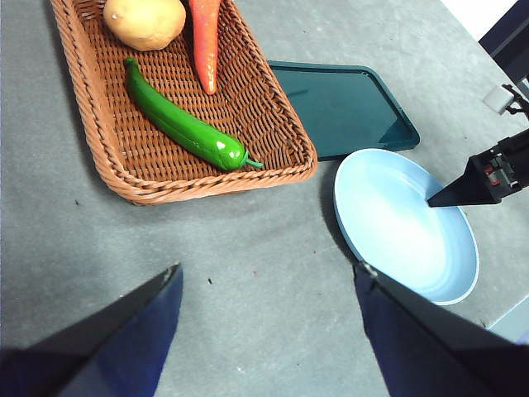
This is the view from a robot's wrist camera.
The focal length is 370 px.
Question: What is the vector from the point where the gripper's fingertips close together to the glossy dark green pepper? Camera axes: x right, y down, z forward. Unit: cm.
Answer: (-4.6, -7.4, 21.4)

